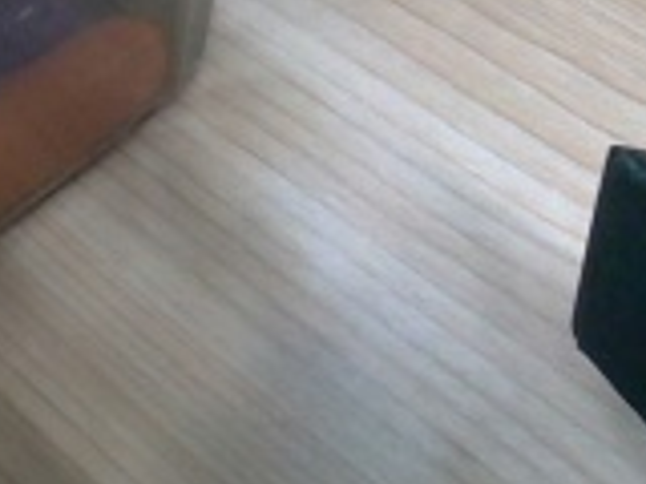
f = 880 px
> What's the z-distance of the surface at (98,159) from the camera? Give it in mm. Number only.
147
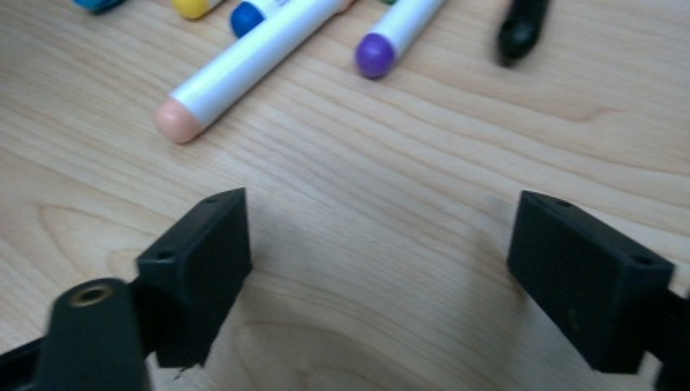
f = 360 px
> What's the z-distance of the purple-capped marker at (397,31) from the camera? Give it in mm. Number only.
132
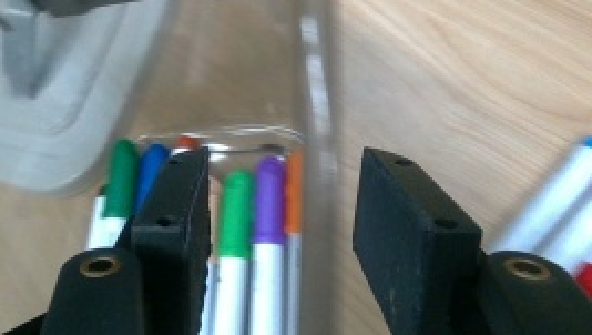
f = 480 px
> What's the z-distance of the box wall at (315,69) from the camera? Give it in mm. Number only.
141
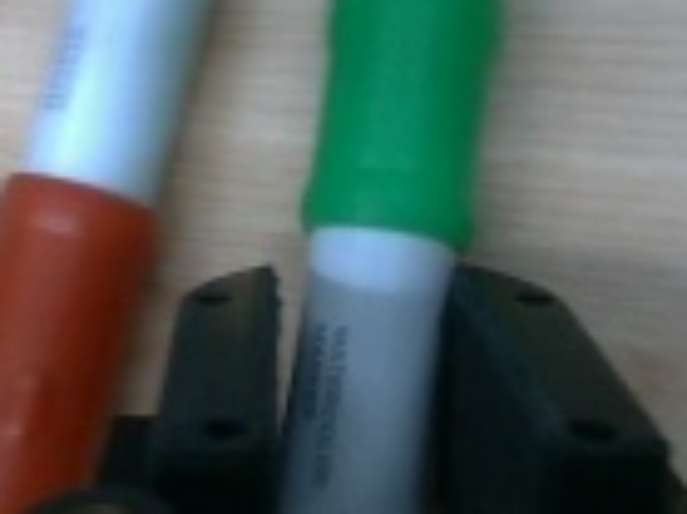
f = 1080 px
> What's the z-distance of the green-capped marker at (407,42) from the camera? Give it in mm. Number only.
95
